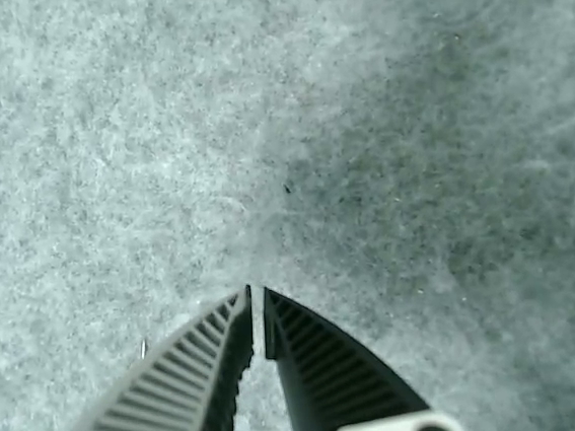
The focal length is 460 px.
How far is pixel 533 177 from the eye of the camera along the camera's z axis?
0.122 m

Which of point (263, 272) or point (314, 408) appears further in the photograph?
point (263, 272)

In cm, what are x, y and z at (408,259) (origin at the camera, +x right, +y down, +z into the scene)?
(3.6, 1.3, 13.5)

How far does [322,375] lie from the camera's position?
0.090 m

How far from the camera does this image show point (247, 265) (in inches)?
6.02

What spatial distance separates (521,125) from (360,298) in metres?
0.067

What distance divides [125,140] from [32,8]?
0.062 m

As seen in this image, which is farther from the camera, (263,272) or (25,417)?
(25,417)

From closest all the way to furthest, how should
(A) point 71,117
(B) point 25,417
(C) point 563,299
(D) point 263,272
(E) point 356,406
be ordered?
(E) point 356,406 → (C) point 563,299 → (D) point 263,272 → (A) point 71,117 → (B) point 25,417

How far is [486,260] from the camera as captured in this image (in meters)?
0.128

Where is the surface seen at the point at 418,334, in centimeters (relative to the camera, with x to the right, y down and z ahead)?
(3.9, 3.6, 13.6)

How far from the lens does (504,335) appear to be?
0.422 feet

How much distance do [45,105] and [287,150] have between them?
0.322 feet

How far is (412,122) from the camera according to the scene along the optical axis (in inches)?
5.14

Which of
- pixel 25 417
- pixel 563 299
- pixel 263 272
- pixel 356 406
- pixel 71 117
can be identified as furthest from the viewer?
pixel 25 417

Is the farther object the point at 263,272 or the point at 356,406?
the point at 263,272

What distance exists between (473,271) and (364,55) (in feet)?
0.228

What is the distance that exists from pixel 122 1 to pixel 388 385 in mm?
148

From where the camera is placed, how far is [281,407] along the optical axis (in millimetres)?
153

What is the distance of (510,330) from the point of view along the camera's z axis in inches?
5.04

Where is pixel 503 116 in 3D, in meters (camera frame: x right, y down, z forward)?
(0.058, -0.027, 0.123)

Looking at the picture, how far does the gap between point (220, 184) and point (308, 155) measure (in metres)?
0.032

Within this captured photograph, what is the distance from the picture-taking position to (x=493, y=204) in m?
0.126
